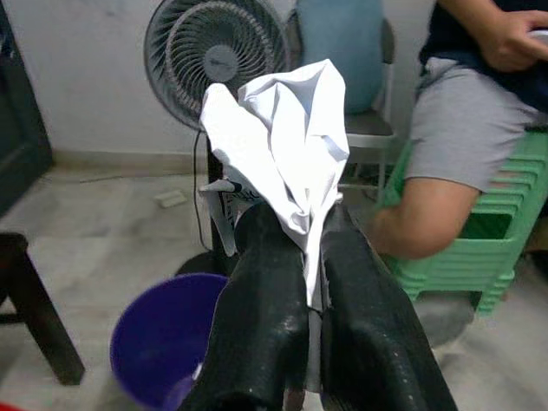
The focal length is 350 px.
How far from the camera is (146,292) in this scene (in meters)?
0.680

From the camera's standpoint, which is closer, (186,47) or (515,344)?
(186,47)

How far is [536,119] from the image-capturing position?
0.711m

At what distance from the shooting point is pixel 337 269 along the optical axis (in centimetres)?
6.4

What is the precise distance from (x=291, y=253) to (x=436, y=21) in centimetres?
91.6

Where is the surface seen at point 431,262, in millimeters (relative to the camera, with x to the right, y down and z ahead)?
(405, 146, 911)

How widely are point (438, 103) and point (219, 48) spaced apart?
44.8 cm

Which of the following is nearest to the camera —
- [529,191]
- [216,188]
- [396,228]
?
[216,188]

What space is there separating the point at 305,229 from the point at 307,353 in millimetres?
23

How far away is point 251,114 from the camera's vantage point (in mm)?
95

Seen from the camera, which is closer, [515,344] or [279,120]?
[279,120]

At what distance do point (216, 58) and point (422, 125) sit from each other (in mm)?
436

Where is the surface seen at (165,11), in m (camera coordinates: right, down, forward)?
(-0.178, -0.316, 0.572)

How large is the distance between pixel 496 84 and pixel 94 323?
109.6 cm

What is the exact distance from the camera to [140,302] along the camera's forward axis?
67.6 centimetres

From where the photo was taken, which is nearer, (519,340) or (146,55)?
(146,55)

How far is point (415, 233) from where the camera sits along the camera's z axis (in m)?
0.664

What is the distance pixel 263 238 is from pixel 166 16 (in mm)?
622

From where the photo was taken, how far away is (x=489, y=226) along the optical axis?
92.5cm

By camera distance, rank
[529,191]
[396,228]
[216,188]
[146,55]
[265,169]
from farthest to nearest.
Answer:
[529,191] → [396,228] → [146,55] → [216,188] → [265,169]

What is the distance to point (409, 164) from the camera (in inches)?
28.58

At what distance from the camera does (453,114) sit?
0.685 m

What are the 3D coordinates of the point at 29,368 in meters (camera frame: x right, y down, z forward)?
(-0.587, 0.390, 0.855)
